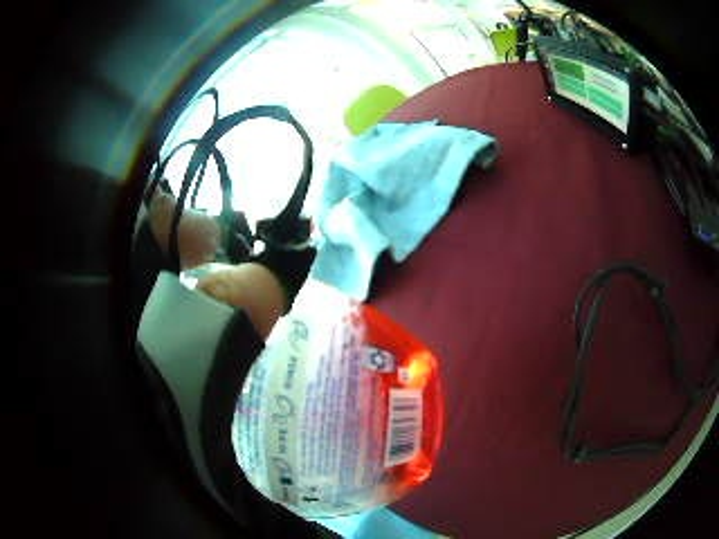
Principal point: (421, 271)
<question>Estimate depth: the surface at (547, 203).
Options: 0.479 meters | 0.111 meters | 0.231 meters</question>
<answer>0.111 meters</answer>
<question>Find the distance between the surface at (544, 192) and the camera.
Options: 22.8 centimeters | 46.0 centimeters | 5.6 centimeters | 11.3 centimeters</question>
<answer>11.3 centimeters</answer>
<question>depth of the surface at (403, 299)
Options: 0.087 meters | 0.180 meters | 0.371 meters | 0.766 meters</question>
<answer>0.180 meters</answer>
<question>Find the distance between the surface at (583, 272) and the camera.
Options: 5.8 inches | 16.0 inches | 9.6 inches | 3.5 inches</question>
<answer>3.5 inches</answer>
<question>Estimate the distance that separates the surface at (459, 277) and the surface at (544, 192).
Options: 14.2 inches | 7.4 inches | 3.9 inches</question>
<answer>3.9 inches</answer>
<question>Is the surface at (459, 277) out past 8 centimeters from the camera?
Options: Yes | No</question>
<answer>Yes</answer>
